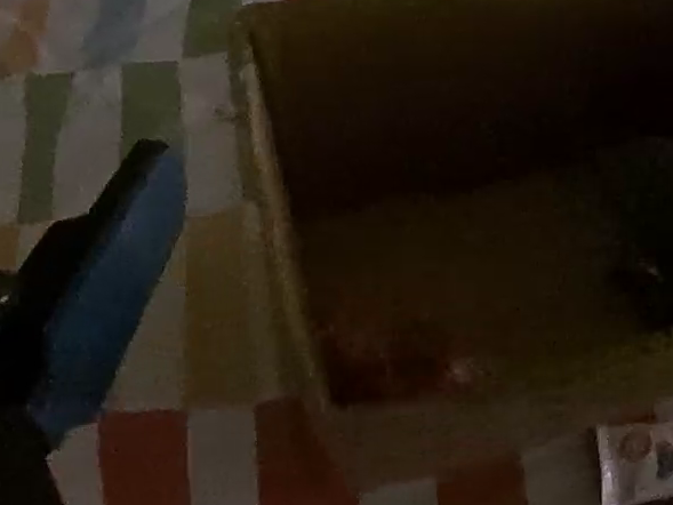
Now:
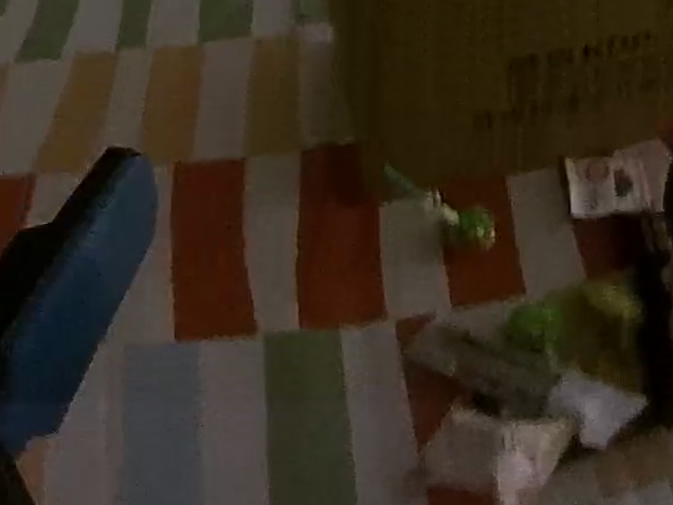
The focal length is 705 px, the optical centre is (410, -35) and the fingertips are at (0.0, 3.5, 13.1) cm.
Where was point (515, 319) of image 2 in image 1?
out of view
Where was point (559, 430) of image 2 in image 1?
out of view
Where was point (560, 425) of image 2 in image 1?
out of view
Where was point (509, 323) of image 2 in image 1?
out of view
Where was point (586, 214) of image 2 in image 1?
[620, 503]
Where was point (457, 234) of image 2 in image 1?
out of view
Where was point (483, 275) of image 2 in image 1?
out of view
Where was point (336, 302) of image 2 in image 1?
out of view
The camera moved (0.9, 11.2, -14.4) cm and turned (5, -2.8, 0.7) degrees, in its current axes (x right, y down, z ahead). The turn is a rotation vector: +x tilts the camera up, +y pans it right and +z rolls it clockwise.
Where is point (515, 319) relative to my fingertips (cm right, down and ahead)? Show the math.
Match in image 1: out of view, so can't triangulate
Depth ≈ 28.0 cm
Right of the camera ≈ 4.6 cm
Down from the camera ≈ 15.6 cm
From the fingertips = (right, down, depth) − fingertips = (4.6, 15.6, 28.0) − (0.0, 3.5, 13.1) = (4.6, 12.1, 14.9) cm
If I closed now, would that point be between the fingertips? no
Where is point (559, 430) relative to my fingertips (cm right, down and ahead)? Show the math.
Match in image 1: out of view, so can't triangulate
Depth ≈ 22.4 cm
Right of the camera ≈ 5.7 cm
Down from the camera ≈ 17.9 cm
From the fingertips = (right, down, depth) − fingertips = (5.7, 17.9, 22.4) − (0.0, 3.5, 13.1) = (5.7, 14.4, 9.3) cm
If I closed now, would that point be between the fingertips? no
